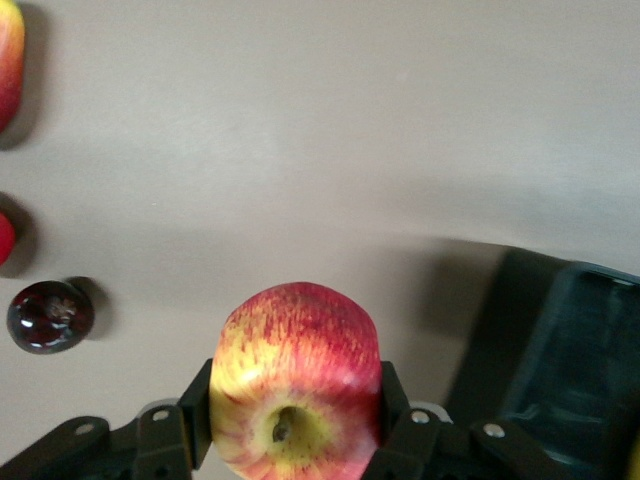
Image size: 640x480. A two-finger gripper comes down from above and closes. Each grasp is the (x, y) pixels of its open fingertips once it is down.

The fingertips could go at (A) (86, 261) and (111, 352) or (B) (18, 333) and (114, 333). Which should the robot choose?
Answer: B

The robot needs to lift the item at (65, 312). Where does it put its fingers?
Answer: [[35, 270], [87, 352]]

